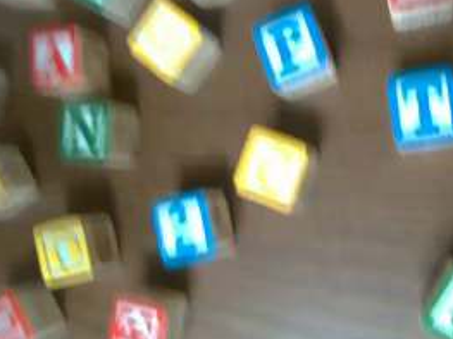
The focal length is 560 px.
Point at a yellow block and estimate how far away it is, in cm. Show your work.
Pixel: (273, 162)
Endpoints: (259, 202), (284, 134)
Apparent span = sqrt((284 - 259)^2 + (202 - 134)^2) = 72 px
True span: about 3.5 cm
Distance from the camera = focal length * true span / apparent span = 560 * 3.5 / 72 = 27.2 cm
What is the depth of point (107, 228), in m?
0.314
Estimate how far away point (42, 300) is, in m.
0.319
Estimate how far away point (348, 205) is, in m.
0.288
